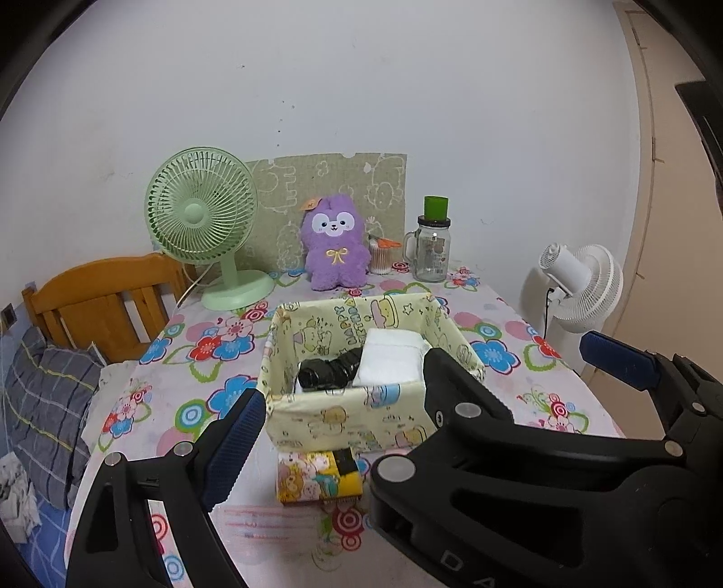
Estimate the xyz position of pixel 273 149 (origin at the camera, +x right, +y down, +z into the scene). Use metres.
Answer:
(-0.208, -0.379, 0.528)

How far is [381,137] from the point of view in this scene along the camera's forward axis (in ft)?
1.811

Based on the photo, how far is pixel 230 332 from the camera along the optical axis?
1.454ft

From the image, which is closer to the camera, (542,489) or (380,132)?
(542,489)

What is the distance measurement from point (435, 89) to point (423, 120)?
0.096 metres

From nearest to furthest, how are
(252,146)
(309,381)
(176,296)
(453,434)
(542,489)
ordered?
1. (542,489)
2. (453,434)
3. (309,381)
4. (252,146)
5. (176,296)

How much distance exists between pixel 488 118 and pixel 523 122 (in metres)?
0.130

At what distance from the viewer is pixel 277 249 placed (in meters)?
0.651

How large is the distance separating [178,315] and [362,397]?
493 mm

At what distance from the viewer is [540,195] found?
2.190 ft

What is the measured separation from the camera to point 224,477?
0.229 ft

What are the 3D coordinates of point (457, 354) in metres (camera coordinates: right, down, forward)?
(0.092, 0.038, 0.263)

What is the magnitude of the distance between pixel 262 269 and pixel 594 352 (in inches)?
27.24

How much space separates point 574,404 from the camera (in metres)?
0.282

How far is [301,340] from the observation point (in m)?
0.343

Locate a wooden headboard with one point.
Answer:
(105,293)

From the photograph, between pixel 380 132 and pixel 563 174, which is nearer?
pixel 380 132

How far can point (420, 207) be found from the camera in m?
0.653
